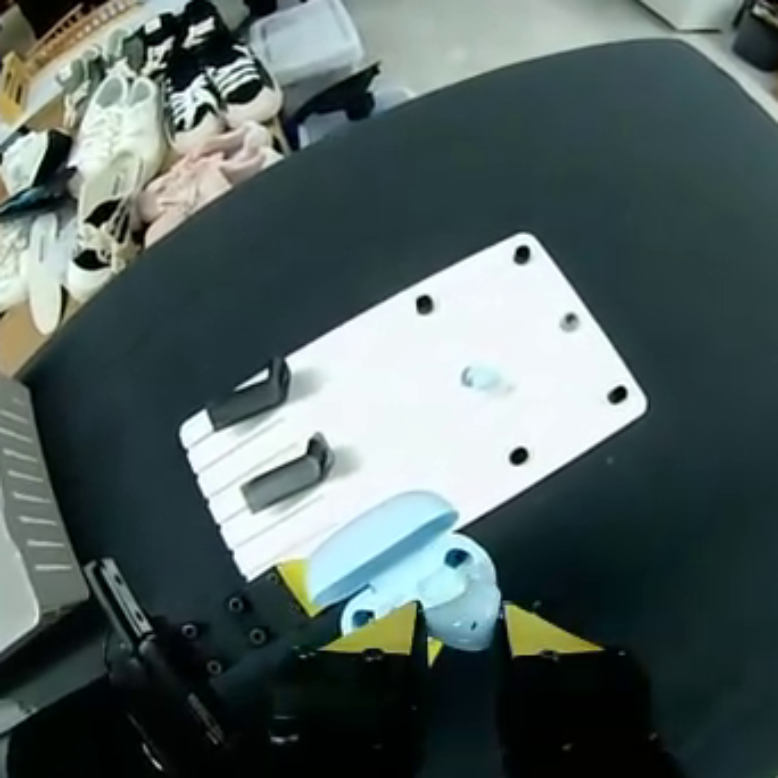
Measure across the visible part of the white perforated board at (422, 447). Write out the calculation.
Real size ≈ 15.6 cm
Endpoints: (351, 322), (465, 522)
Size in the image = √((465 - 351)² + (522 - 322)²) = 230 px
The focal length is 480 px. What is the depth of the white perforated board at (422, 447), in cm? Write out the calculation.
Distance = focal length · real size / size in the image = 480 · 15.6 / 230 = 32.6 cm
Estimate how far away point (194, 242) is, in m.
0.34
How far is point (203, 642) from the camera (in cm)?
12.9
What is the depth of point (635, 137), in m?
0.37
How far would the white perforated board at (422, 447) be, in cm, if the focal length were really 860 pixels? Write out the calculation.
Distance = focal length · real size / size in the image = 860 · 15.6 / 230 = 58.3 cm
